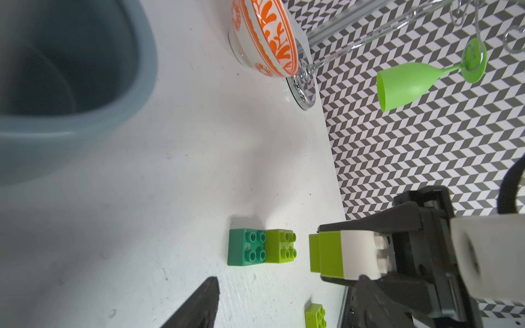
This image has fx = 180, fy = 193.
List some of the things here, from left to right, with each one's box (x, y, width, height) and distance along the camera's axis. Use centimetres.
- lime green toy block: [228, 229, 38, 37]; 17.4 cm
- orange patterned white bowl: [229, 0, 70, 77]; 20.0 cm
- lime green toy block: [265, 229, 32, 34]; 19.1 cm
- green plastic wine glass: [377, 38, 110, 74]; 37.1 cm

